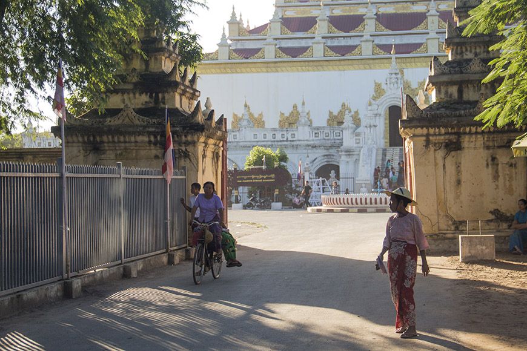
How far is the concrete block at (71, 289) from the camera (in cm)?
918.8
